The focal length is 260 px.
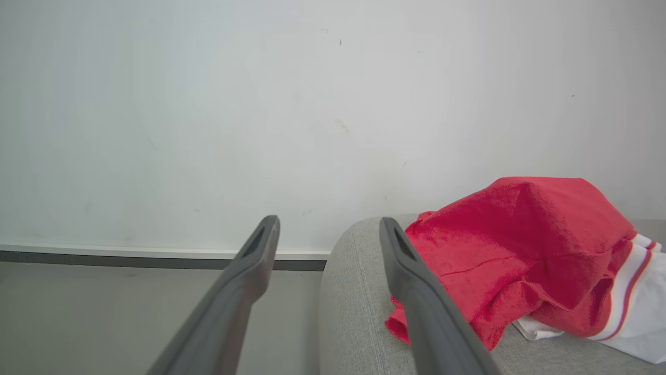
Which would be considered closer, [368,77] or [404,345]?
[404,345]

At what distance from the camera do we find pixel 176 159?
58.0 centimetres

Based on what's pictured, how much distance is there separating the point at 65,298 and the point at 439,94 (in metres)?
1.02

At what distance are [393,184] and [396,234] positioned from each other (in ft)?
1.88

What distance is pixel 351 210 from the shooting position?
67.5cm

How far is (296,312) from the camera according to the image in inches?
25.39

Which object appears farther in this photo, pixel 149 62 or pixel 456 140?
pixel 456 140

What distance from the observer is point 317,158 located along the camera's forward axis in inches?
23.57

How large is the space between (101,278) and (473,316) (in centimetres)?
88.5

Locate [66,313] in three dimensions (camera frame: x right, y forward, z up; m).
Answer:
(-0.628, 0.570, -0.251)

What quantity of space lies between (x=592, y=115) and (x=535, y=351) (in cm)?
68.1

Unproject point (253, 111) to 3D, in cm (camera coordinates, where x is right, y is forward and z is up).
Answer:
(-16.4, 53.9, 20.7)

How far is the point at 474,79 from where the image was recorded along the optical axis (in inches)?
20.80

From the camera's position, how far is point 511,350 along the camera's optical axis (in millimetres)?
206

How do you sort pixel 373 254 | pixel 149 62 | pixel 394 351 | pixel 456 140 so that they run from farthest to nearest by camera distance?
pixel 456 140 → pixel 149 62 → pixel 373 254 → pixel 394 351

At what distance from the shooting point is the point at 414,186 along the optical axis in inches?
25.61

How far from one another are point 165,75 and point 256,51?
18.9cm

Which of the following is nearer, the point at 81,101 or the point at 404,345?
the point at 404,345

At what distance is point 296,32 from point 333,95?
5.22 inches

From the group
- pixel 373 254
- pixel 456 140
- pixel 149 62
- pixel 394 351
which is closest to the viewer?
pixel 394 351

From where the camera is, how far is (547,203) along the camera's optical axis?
0.668 ft

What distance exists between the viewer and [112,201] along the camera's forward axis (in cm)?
61.9

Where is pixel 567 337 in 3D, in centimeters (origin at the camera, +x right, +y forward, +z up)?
(20.9, 20.9, -11.3)
